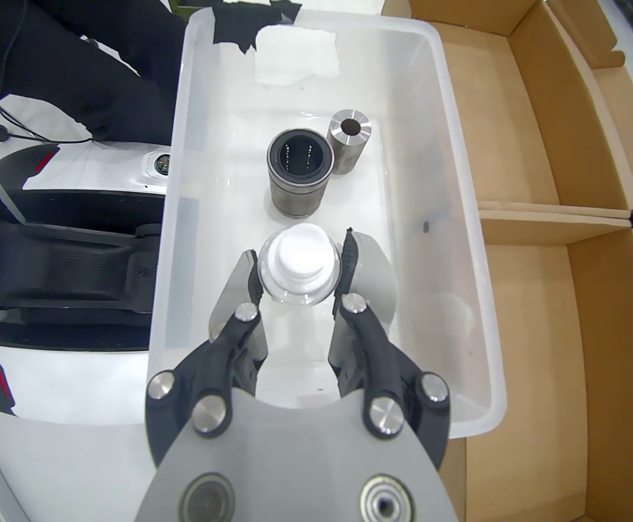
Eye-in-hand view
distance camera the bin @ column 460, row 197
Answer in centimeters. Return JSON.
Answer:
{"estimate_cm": 15.2}
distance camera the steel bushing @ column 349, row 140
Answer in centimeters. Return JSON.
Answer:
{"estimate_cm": 20.4}
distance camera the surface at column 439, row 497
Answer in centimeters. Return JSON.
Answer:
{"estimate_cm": 4.3}
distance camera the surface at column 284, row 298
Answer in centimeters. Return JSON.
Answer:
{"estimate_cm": 10.6}
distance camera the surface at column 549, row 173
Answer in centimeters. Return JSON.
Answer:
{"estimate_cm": 27.1}
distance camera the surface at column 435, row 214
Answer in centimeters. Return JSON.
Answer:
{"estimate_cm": 17.8}
